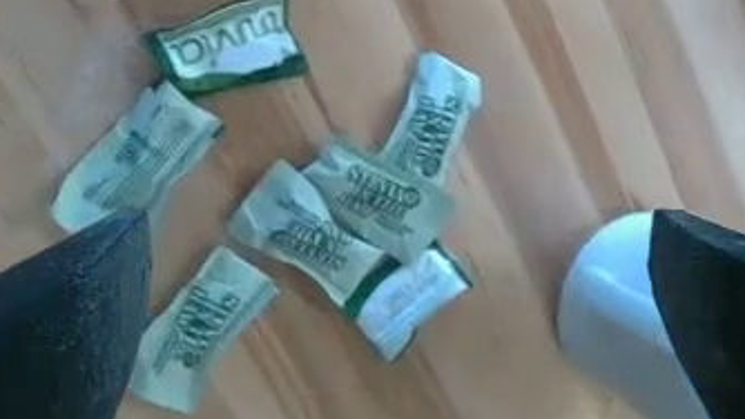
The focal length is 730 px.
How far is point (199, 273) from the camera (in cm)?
26.4
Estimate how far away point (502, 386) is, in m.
0.32
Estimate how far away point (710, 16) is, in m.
0.34
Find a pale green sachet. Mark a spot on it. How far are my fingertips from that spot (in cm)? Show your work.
Where the fingertips would meet: at (411, 236), depth ≈ 10.9 cm
Pale green sachet: at (228, 293), depth ≈ 26.7 cm
Forward = object depth - fingertip depth = 26.7 - 10.9 = 15.8 cm
Right of the fingertips ≈ -5.2 cm
Down from the fingertips ≈ 4.8 cm
Distance = √(forward² + right² + down²) = √(15.8² + (-5.2)² + 4.8²) = 17.3 cm
